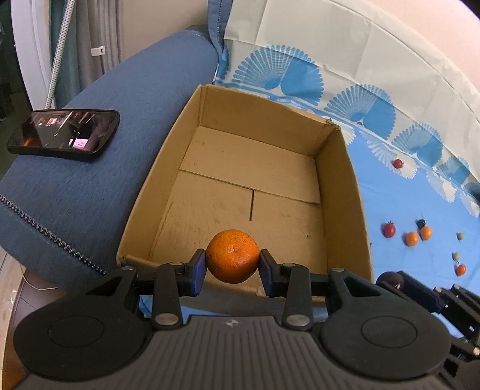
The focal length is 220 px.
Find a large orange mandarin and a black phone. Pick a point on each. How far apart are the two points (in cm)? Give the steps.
Large orange mandarin: pixel (232, 252), depth ≈ 12.8 cm
Black phone: pixel (77, 134), depth ≈ 19.9 cm
Offset across the image ≈ 20.4 cm
Depth offset = 19.9 - 12.8 = 7.1 cm
Straight-line distance = √(offset across the image² + depth offset²) = √(20.4² + 7.1²) = 21.6 cm
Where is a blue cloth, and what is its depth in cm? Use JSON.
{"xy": [84, 202], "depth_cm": 19.0}
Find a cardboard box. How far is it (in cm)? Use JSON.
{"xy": [264, 168], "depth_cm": 42.3}
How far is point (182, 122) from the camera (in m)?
0.324
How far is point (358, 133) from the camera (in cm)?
62.0
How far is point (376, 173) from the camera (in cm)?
53.7
